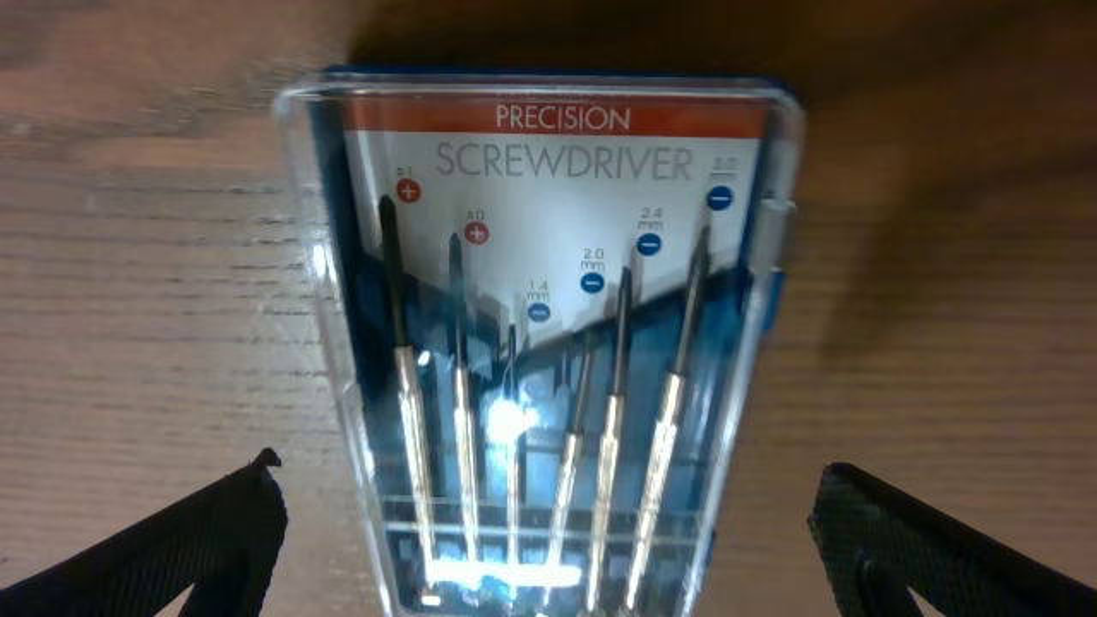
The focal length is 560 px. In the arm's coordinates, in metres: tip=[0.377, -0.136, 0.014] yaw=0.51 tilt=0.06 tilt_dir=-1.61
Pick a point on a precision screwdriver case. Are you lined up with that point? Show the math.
Precision screwdriver case: pixel (545, 213)
Where the gripper would land: (546, 435)
Error right in the picture ≈ -0.001 m
Error up in the picture ≈ 0.046 m
Picture right, in the arm's axes = (cos(yaw), sin(yaw)) = (cos(0.51), sin(0.51)) = (0.873, 0.488)
Picture up, in the arm's axes = (-sin(yaw), cos(yaw)) = (-0.488, 0.873)
Move = error right × picture right + error up × picture up = -0.001 × (0.873, 0.488) + 0.046 × (-0.488, 0.873) = (-0.023, 0.040) m
Target = tip + move = (0.377, -0.136) + (-0.023, 0.040) = (0.354, -0.096) m
Distance to move = √((-0.023)² + 0.040²) = 0.046 m
Lined up (within 0.02 m)? 0.046 ≥ 0.02, so no
